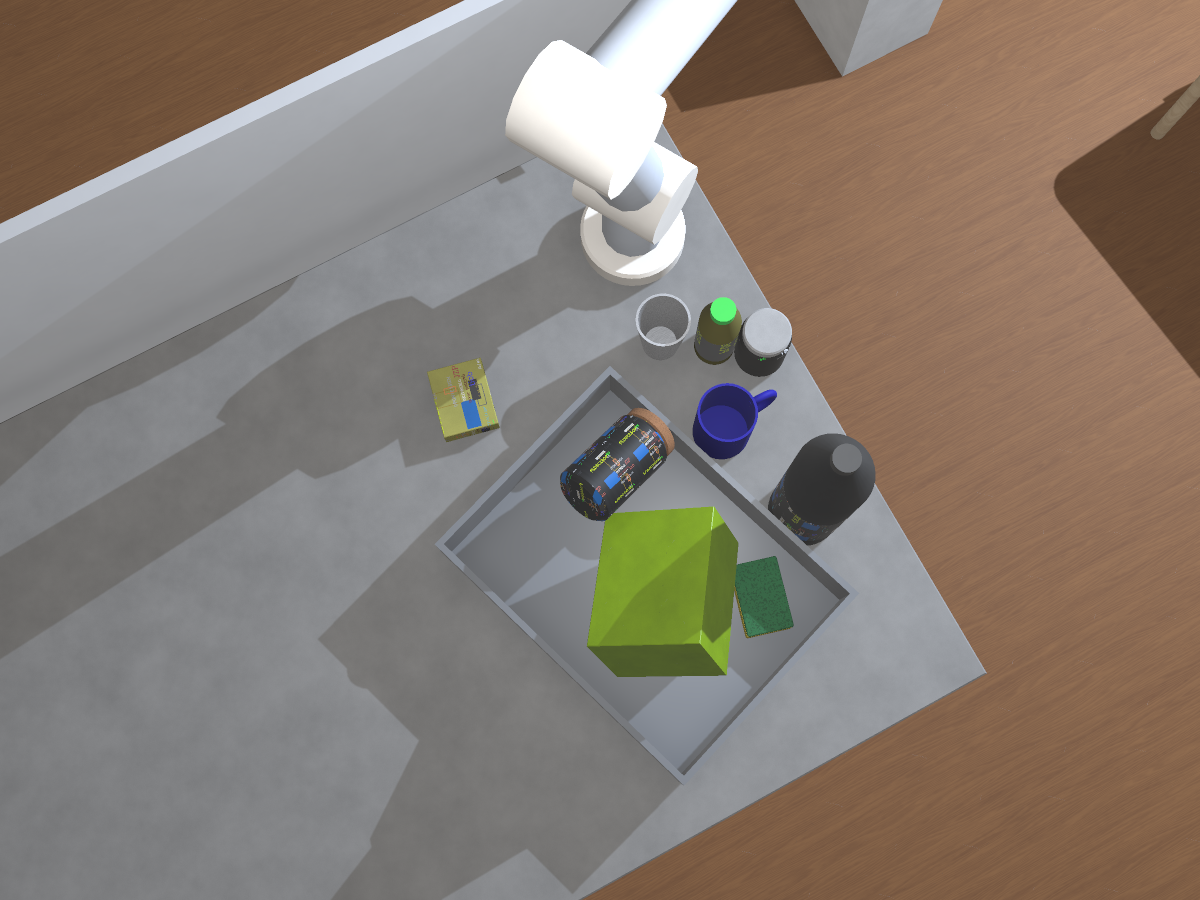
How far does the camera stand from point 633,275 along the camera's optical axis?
1681 mm

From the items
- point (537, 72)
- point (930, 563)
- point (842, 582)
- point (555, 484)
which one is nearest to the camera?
point (537, 72)

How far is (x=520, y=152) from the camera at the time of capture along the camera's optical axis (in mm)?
1798

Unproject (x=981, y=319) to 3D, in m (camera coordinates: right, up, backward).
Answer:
(0.769, 0.263, -2.687)

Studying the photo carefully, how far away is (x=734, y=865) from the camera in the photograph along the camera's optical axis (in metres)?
2.464

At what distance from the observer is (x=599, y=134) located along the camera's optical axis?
1.170 meters

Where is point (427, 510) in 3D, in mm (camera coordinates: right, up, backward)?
(-214, -75, -1653)

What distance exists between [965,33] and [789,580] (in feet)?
5.498

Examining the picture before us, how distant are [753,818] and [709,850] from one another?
0.331ft

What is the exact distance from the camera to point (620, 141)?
1167 millimetres

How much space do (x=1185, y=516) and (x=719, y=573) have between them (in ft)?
4.862

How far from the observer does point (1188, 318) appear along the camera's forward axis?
2.685 m

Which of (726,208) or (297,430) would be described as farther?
(726,208)

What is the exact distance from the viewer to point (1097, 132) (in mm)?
2773

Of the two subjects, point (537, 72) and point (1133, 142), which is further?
point (1133, 142)

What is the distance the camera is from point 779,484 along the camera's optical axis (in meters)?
1.552

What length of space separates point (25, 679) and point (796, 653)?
0.925 m
